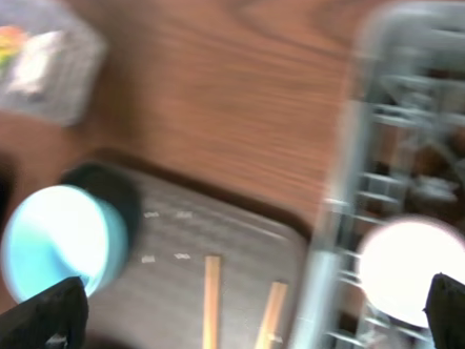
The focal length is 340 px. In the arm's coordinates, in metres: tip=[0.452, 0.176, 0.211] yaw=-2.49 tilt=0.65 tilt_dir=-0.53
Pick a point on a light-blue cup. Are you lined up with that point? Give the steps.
Light-blue cup: pixel (65, 234)
Spot straight below the gripper: (314, 268)
Error right in the picture ~ -0.283 m
Error up in the picture ~ 0.020 m
Picture right, in the arm's axes = (cos(yaw), sin(yaw)) = (cos(-2.49), sin(-2.49)) = (-0.795, -0.606)
Picture up, in the arm's axes = (-sin(yaw), cos(yaw)) = (0.606, -0.795)
Move = error right * picture right + error up * picture up = -0.283 * (-0.795, -0.606) + 0.020 * (0.606, -0.795) = (0.237, 0.156) m
Target = tip + move = (0.452, 0.176) + (0.237, 0.156) = (0.689, 0.332) m
Distance to move = sqrt(0.237**2 + 0.156**2) = 0.284 m
Lined up (within 0.02 m)? 0.284 >= 0.02, so no
